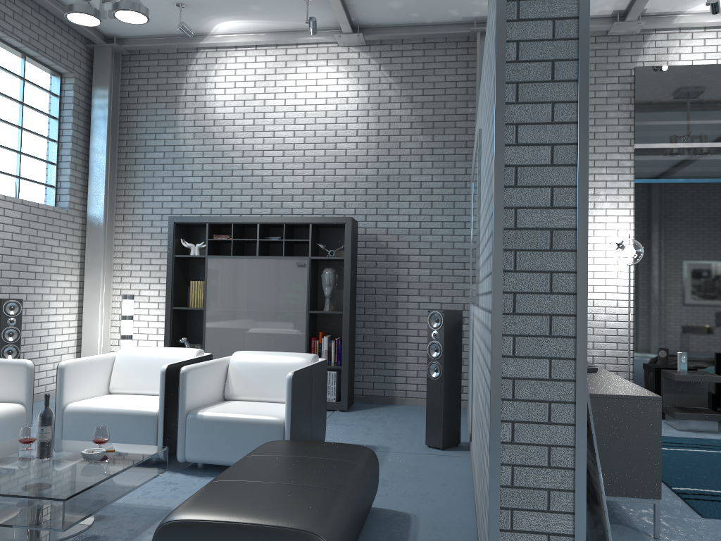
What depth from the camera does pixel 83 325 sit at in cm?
687

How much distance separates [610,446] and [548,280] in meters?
1.40

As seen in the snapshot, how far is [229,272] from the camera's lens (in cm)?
636

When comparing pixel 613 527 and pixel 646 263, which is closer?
pixel 613 527

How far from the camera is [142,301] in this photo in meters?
7.12

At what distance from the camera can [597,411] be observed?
3.06 meters

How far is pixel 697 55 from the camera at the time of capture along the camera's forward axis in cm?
632

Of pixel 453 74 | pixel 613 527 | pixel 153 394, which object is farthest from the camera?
pixel 453 74

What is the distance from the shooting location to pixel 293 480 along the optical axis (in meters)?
2.63

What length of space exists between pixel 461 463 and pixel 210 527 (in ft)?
8.09

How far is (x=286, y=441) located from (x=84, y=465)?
1001mm

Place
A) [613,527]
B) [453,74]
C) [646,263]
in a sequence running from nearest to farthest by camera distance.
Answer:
[613,527], [646,263], [453,74]

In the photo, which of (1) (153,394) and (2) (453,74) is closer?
(1) (153,394)

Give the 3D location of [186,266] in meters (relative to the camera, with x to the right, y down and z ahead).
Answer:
(-1.89, -0.04, 6.76)

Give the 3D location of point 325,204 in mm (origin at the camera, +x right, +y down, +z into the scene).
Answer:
(-382, -721, 6842)

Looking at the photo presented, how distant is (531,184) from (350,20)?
4943 mm

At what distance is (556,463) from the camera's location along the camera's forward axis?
206 centimetres

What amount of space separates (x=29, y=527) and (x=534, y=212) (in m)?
2.31

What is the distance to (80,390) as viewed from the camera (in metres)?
4.30

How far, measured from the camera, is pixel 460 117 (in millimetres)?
6659

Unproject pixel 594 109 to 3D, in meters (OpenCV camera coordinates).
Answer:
(2.42, -1.66, 6.45)

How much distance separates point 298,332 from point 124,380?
195 cm

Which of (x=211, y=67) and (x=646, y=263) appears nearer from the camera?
(x=646, y=263)
